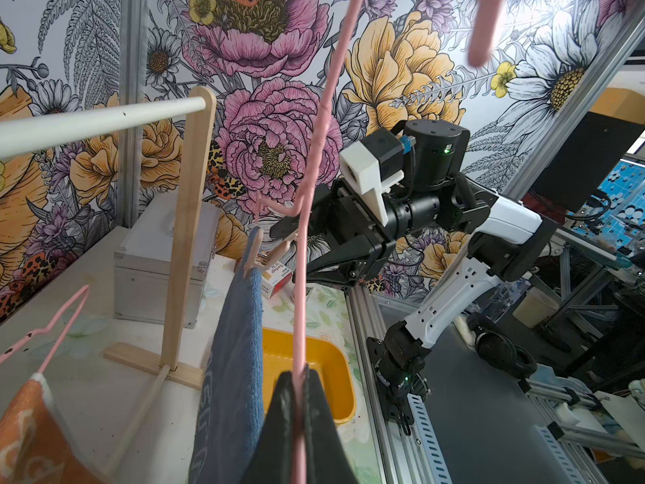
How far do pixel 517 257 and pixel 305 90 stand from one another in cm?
55.5

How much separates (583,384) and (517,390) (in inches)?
24.66

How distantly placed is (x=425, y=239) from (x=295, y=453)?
880 mm

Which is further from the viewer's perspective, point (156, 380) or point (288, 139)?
point (288, 139)

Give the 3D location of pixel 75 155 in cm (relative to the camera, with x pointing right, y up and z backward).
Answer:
(-50.6, 16.7, -51.2)

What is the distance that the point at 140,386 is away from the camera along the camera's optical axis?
0.45m

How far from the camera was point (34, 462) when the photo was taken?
23.0 centimetres

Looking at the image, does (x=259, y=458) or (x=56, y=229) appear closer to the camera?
(x=259, y=458)

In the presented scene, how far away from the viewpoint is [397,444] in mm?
566

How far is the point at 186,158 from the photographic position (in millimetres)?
300

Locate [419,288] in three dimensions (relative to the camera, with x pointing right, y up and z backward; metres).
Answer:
(0.331, -0.150, -0.979)

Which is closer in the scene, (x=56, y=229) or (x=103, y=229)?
(x=56, y=229)

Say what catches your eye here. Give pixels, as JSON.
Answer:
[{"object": "pink hanger", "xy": [300, 293]}]

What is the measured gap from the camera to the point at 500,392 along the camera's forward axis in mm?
815

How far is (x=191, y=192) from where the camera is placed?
0.32 meters

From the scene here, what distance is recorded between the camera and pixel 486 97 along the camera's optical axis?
69.7 cm

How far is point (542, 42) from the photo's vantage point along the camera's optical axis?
2.125 ft

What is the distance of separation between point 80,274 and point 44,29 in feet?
1.43
